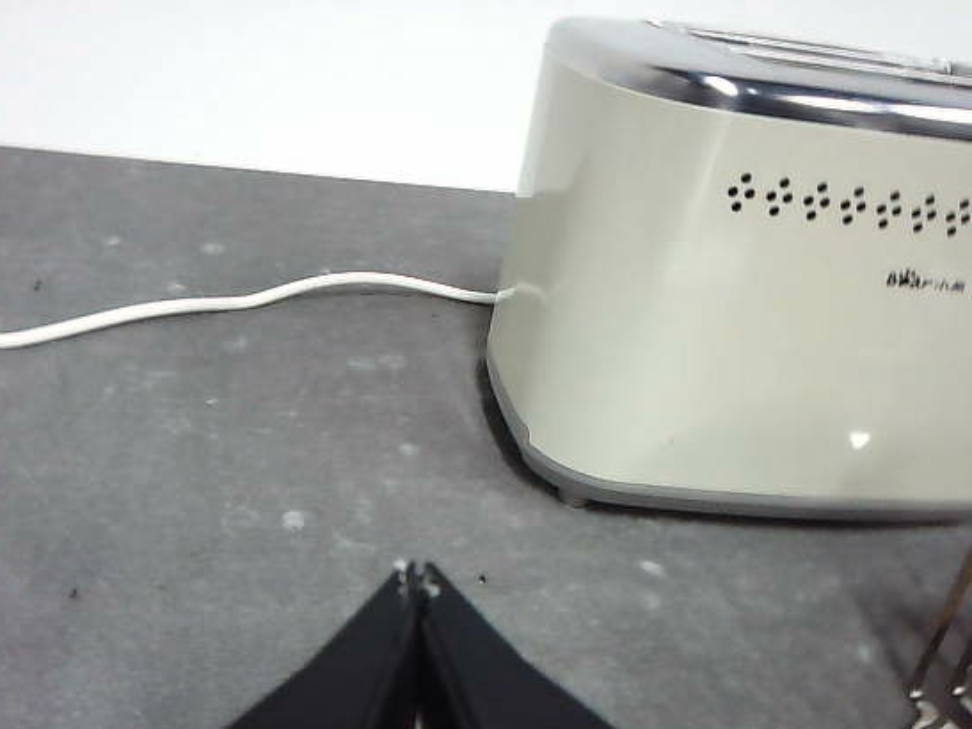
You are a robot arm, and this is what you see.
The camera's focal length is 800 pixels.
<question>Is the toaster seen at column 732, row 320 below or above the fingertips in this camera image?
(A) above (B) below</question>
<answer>A</answer>
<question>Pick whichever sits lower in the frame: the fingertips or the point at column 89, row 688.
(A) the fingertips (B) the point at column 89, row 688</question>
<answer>B</answer>
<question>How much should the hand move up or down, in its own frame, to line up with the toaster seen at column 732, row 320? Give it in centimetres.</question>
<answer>0.6 centimetres up.</answer>
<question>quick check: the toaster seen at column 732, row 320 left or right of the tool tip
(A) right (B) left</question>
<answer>A</answer>
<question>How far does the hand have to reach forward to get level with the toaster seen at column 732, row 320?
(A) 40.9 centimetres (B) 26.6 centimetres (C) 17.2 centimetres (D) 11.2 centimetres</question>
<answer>C</answer>
